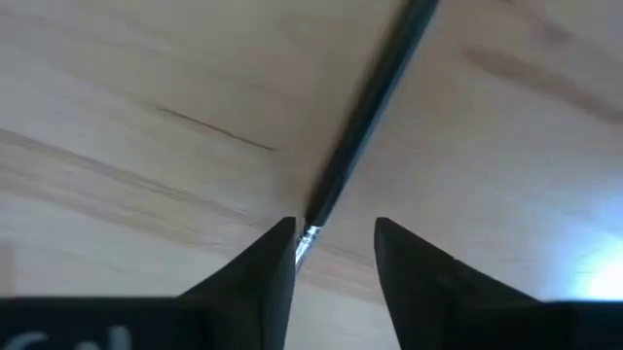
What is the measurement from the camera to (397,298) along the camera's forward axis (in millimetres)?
88

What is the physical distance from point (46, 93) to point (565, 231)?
19.9 centimetres

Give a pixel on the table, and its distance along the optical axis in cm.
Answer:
[146,146], 10.4 cm

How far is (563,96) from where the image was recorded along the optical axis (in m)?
0.10

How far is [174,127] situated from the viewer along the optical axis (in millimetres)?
102

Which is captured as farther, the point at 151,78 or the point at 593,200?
the point at 593,200

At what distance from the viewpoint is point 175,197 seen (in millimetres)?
116

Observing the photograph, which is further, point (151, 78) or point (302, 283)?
point (302, 283)

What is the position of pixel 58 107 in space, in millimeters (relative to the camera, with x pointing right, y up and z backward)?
(-76, 21, -96)

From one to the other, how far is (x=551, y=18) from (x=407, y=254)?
0.260ft

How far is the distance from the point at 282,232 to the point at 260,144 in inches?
1.34

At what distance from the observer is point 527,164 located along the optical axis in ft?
0.38

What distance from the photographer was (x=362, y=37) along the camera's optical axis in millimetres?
90

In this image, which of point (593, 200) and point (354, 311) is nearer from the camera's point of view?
point (593, 200)

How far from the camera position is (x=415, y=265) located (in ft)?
0.25

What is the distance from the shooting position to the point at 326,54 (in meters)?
0.09

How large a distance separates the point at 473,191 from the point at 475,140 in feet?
0.07

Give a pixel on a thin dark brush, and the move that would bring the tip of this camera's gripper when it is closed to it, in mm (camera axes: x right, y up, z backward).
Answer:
(375, 97), offset (10, 43, 10)

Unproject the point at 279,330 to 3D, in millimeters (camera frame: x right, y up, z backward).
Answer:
(-7, -35, -73)
